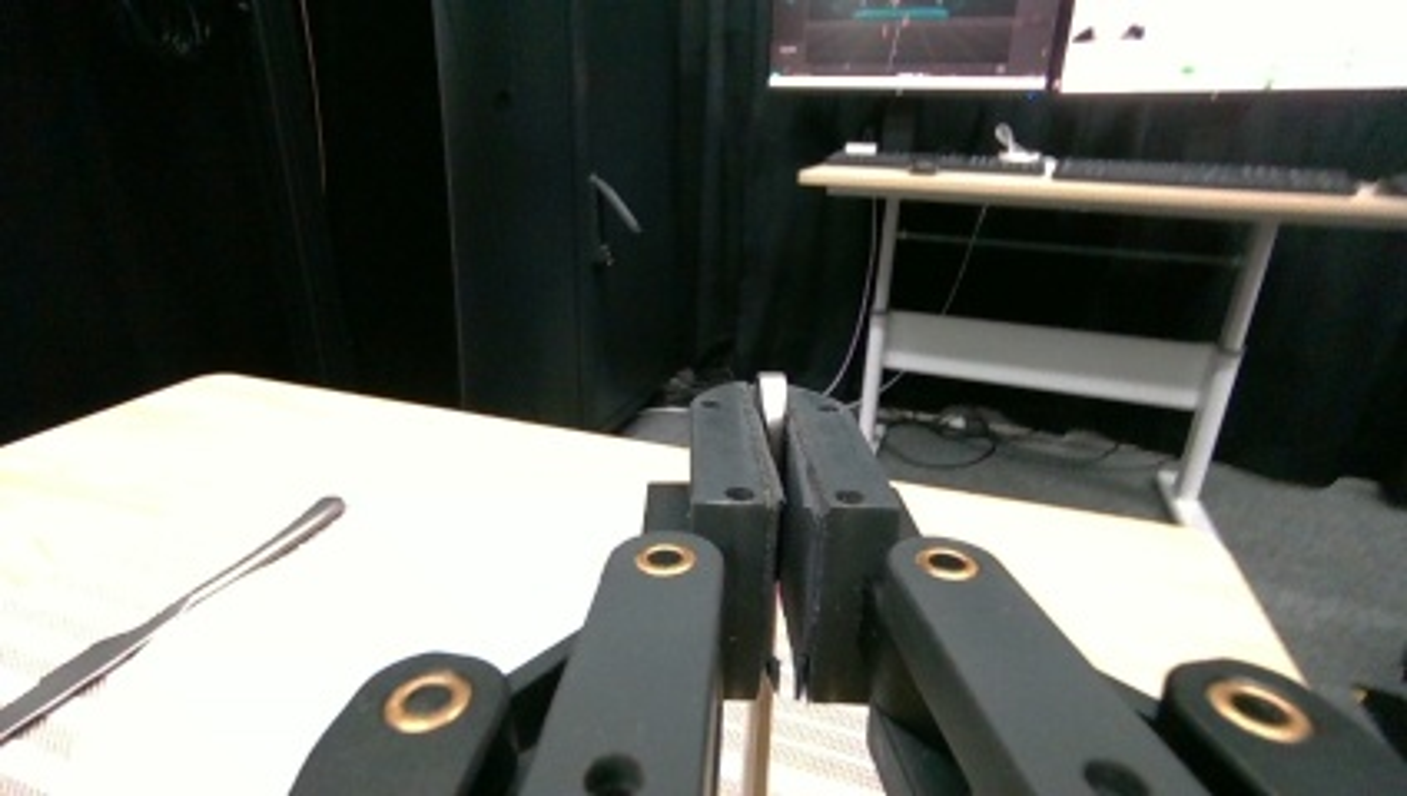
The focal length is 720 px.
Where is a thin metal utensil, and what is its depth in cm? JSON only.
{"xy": [94, 661], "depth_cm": 32.0}
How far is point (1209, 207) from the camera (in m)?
1.14
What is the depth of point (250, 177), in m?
1.39
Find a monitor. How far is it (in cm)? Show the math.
Pixel: (867, 44)
Endpoints: (771, 46), (1053, 46)
Size in pixels = 1053 − 771 = 282 px
Actual size ≈ 59.3 cm
Distance from the camera = focal length × actual size ÷ size in pixels = 720 × 59.3 ÷ 282 = 151.4 cm
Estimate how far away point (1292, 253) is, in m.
1.60
